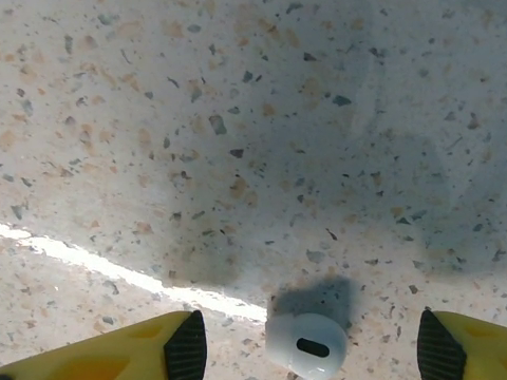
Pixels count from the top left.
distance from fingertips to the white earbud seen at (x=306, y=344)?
0.7 centimetres
